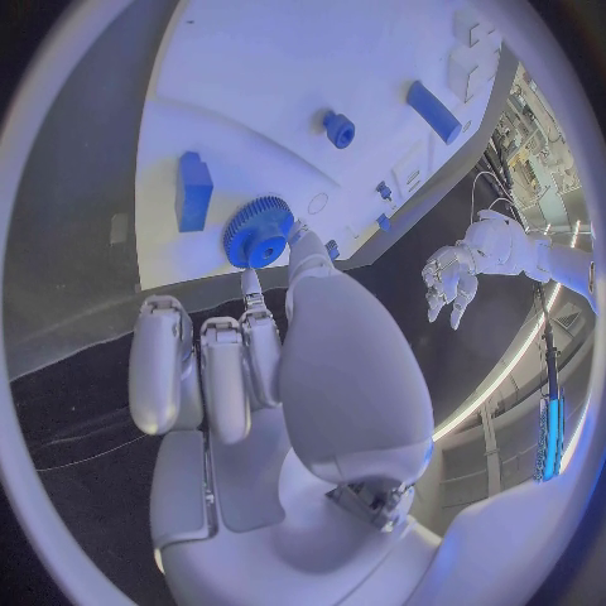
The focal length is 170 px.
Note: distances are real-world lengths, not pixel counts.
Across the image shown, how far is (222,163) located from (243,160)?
1.2cm

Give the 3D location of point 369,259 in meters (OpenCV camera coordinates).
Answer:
(0.271, -0.129, 0.599)

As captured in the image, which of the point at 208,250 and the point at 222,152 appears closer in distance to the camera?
the point at 222,152

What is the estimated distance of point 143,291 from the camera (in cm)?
10.7

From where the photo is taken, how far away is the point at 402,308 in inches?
34.76

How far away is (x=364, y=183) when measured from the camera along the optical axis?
164 mm

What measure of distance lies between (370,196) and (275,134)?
17.3 centimetres

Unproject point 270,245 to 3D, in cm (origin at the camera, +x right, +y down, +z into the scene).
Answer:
(-2.0, -3.4, 12.5)

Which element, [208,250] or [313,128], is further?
[208,250]

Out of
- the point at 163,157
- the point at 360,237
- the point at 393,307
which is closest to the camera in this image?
the point at 163,157

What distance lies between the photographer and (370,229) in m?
0.307

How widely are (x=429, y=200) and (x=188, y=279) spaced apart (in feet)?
1.934

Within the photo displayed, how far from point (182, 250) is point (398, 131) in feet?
0.633

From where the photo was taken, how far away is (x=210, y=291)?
6.93 inches

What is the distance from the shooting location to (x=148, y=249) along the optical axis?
84mm

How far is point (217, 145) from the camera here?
0.066 metres

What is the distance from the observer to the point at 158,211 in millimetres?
71

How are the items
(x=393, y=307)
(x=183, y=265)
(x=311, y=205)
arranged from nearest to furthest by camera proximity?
(x=183, y=265)
(x=311, y=205)
(x=393, y=307)

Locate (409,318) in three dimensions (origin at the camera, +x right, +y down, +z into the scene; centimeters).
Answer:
(66.2, 7.7, 87.2)

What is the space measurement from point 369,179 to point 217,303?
0.220 m

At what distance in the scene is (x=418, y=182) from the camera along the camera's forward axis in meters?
0.213

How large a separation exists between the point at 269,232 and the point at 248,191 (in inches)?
1.11

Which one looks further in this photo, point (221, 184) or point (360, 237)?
point (360, 237)
